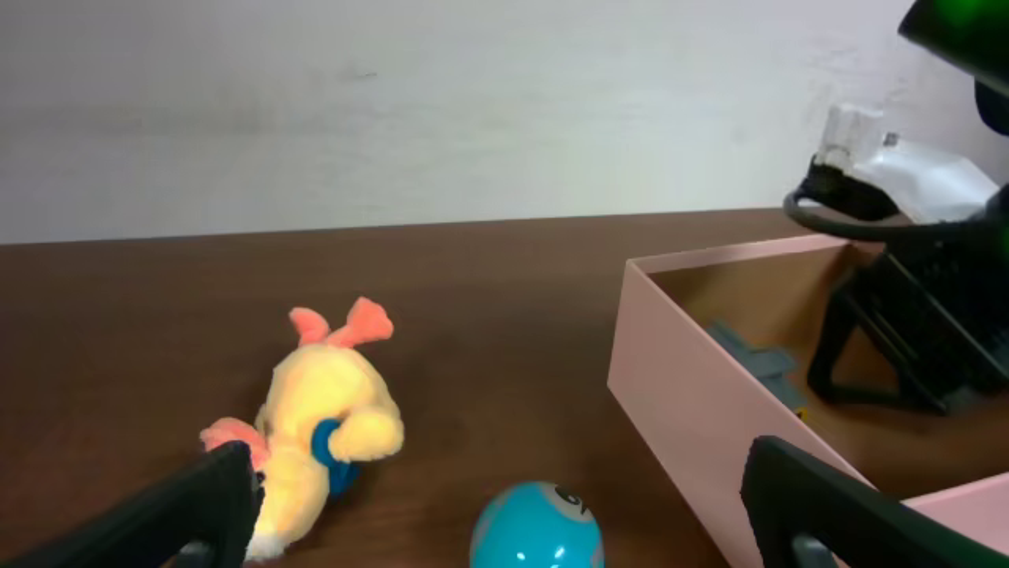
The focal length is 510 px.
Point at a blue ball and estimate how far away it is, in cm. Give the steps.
Pixel: (538, 529)
Edge pixels: (478, 525), (596, 525)
Apparent size = 596 - 478 = 118 px
Actual size ~ 5.0 cm
Distance = focal length * actual size / apparent size = 510 * 5.0 / 118 = 21.6 cm
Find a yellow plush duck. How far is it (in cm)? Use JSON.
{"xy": [327, 420], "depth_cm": 26.7}
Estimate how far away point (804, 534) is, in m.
0.079
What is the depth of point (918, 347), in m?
0.206
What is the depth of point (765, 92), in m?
0.620
